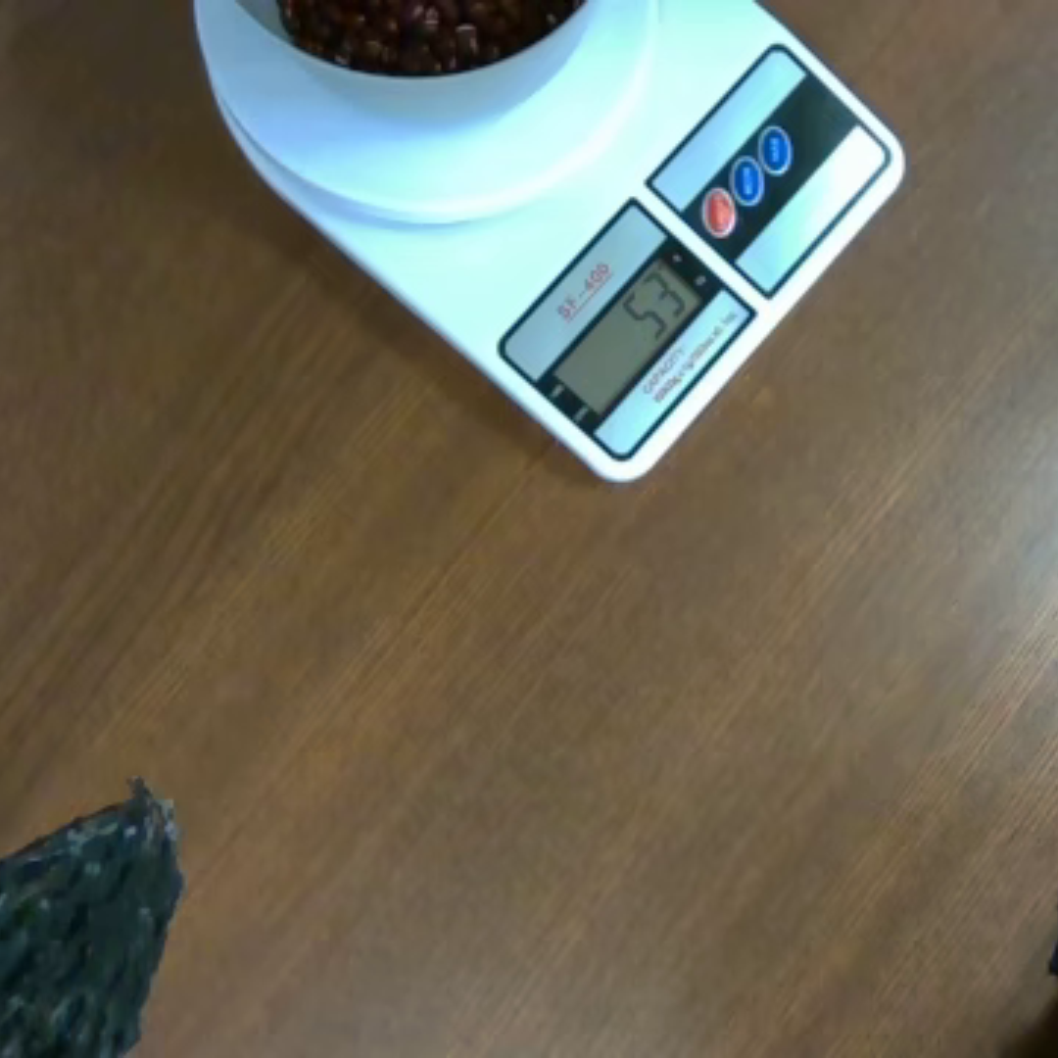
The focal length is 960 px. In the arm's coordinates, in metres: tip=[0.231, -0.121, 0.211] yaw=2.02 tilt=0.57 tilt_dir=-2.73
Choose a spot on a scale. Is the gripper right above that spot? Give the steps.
Scale: pixel (598, 195)
Spot straight below the gripper: (616, 707)
Error right in the image ≈ -0.007 m
Error up in the image ≈ 0.164 m
Image right, in the arm's axes = (cos(yaw), sin(yaw)) = (cos(2.02), sin(2.02)) = (-0.434, 0.901)
Image up, in the arm's axes = (-sin(yaw), cos(yaw)) = (-0.901, -0.434)
Move = error right × image right + error up × image up = -0.007 × (-0.434, 0.901) + 0.164 × (-0.901, -0.434) = (-0.145, -0.077) m
Target = tip + move = (0.231, -0.121) + (-0.145, -0.077) = (0.086, -0.198) m
Distance to move = √((-0.145)² + (-0.077)²) = 0.164 m
Lined up (within 0.02 m)? 0.164 ≥ 0.02, so no
